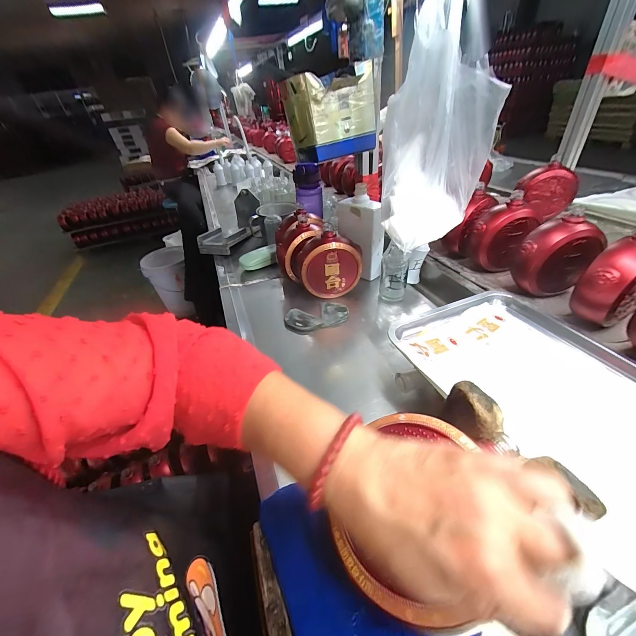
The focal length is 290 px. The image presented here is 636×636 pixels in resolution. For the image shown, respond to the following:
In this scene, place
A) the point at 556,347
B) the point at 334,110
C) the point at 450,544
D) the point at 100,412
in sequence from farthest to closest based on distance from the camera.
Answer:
the point at 334,110, the point at 556,347, the point at 100,412, the point at 450,544

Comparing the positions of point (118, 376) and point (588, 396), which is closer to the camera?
point (118, 376)

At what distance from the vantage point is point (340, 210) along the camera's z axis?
2.186 feet

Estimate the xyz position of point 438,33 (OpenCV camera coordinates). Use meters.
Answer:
(0.150, -0.354, 0.357)

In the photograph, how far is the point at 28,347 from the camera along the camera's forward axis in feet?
0.592

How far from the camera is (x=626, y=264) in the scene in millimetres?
409

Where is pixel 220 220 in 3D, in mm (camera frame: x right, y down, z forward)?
(-440, -440, 1301)

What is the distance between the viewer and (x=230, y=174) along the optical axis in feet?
5.481

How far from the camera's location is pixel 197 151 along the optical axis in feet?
7.340

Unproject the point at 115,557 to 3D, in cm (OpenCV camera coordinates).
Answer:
(-12.5, 14.8, 17.7)

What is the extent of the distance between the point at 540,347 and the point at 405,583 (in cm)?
40.1

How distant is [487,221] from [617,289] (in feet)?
0.777

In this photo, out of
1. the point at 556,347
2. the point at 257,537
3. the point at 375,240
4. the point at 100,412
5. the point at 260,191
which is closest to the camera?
the point at 100,412

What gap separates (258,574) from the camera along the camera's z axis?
242 millimetres

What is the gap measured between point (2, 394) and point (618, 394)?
583 mm

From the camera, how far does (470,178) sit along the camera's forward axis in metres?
0.464

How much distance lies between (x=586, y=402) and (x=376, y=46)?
692mm

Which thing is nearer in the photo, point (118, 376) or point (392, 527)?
point (392, 527)

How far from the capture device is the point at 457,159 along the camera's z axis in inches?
17.52

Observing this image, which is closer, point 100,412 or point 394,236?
point 100,412

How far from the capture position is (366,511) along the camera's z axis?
0.525ft

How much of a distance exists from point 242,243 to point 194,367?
0.741m

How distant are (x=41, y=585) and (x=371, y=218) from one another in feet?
2.099
